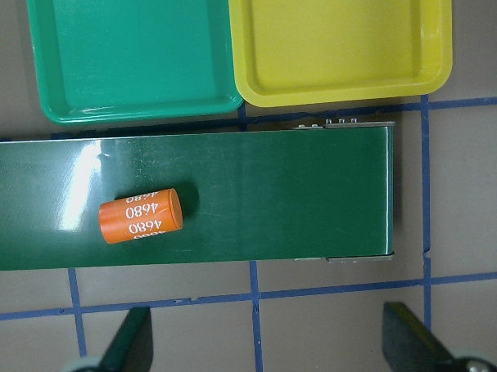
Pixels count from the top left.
Is the fingertip distance to the orange cylinder shorter than 20 inches? Format: JSON Answer: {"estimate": true}
